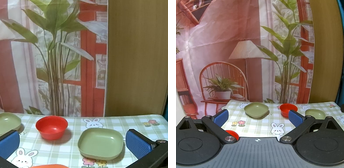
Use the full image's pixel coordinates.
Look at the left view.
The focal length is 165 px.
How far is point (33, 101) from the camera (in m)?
0.771
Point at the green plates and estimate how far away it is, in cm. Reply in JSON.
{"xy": [2, 123], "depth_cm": 65.7}
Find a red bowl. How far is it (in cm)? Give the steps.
Pixel: (51, 127)
Edge pixels: (37, 129), (67, 126)
Span in the image = √((67 − 37)² + (129 − 126)²) = 30 px
Actual span ≈ 11.2 cm
Distance = focal length × actual span / span in the image = 165 × 11.2 / 30 = 61.6 cm
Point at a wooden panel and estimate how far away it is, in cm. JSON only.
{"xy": [139, 37], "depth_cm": 62.5}
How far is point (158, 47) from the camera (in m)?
0.628
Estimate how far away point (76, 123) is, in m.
0.686
